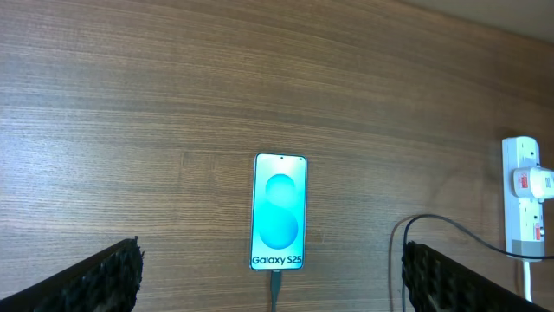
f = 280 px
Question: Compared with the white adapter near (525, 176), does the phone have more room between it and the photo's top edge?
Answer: Yes

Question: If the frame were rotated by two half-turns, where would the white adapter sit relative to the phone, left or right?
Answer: Right

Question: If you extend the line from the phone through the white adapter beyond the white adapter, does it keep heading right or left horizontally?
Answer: Right

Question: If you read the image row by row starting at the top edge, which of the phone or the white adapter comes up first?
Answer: The white adapter

